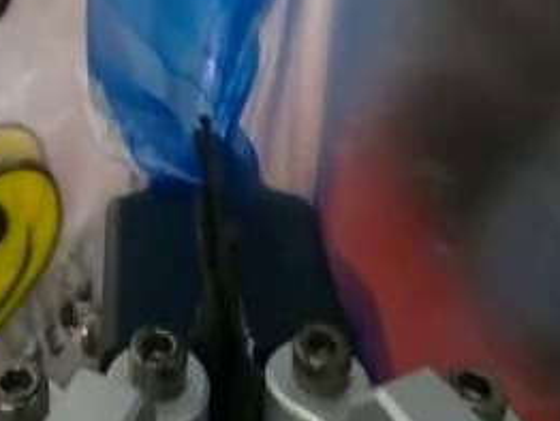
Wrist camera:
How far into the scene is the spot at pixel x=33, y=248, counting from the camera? 36.3 cm
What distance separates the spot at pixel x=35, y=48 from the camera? 35.3 cm
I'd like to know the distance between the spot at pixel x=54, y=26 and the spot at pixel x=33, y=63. 1.9 cm
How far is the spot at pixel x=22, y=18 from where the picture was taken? 34.8 cm
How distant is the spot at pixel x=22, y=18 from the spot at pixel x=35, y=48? 1.4 cm
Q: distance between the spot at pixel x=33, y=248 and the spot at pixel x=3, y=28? 9.1 cm
